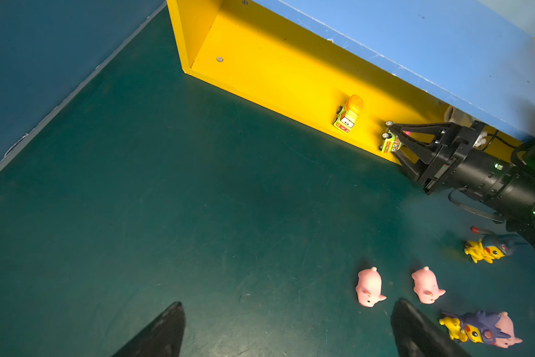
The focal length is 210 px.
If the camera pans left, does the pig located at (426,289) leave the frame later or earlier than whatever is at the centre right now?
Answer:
earlier
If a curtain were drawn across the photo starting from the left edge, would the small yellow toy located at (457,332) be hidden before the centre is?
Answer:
no
